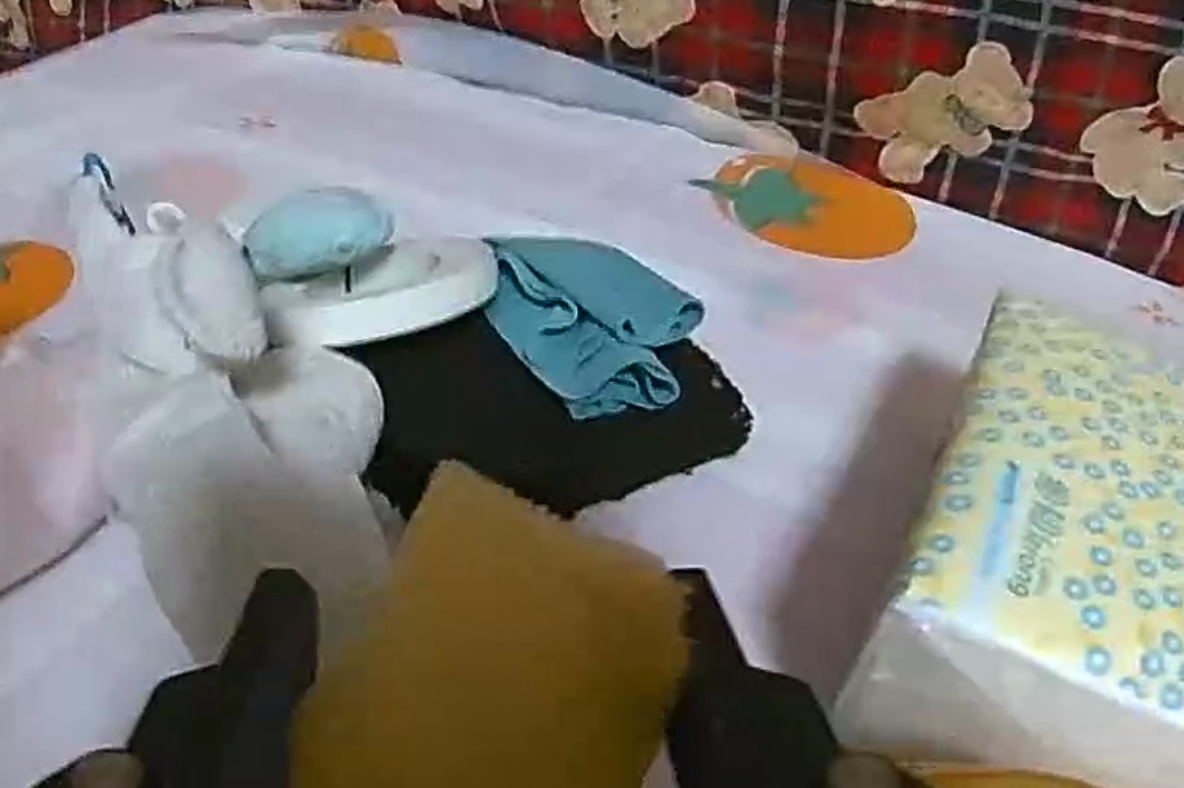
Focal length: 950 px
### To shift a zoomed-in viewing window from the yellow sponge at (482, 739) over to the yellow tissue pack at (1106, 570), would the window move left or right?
Right.

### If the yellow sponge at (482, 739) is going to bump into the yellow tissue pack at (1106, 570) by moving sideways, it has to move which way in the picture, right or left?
Right.

